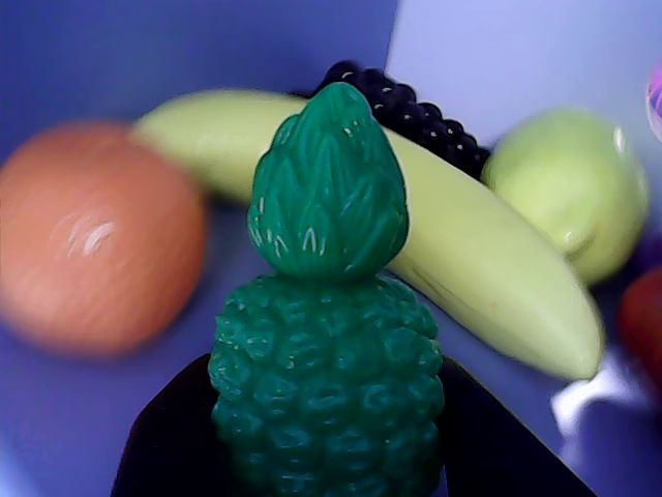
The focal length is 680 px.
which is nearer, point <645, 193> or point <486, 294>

point <486, 294>

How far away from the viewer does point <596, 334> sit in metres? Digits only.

0.179

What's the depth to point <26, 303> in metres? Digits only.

0.141

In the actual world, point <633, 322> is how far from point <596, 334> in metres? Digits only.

0.023

